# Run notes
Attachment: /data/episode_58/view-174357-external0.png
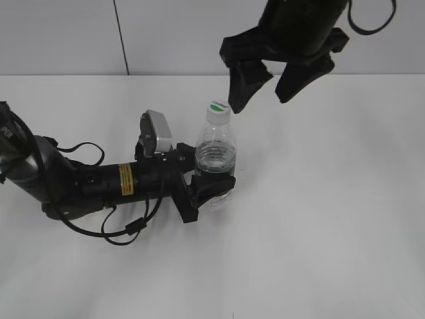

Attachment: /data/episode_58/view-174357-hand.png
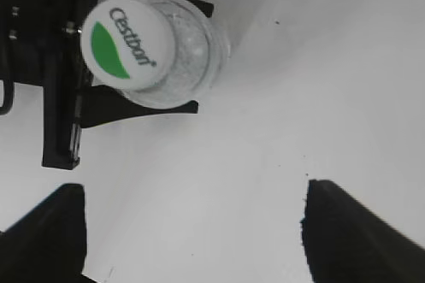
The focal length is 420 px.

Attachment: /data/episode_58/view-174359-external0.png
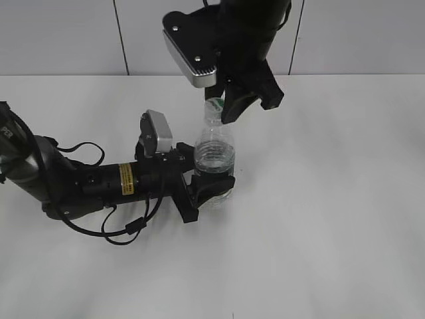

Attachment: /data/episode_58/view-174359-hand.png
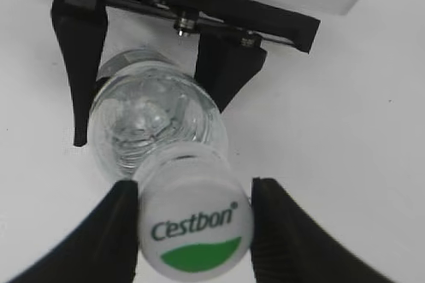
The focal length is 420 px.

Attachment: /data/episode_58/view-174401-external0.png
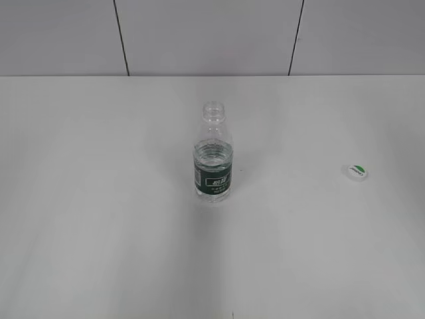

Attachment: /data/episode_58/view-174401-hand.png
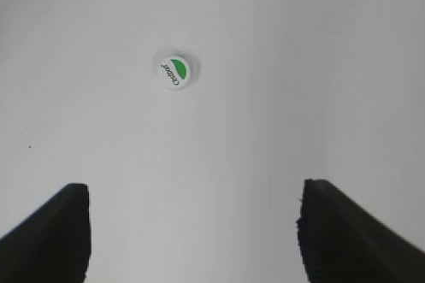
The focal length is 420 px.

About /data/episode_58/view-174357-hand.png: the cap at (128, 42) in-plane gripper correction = 2.2 centimetres to the left and 4.0 centimetres up
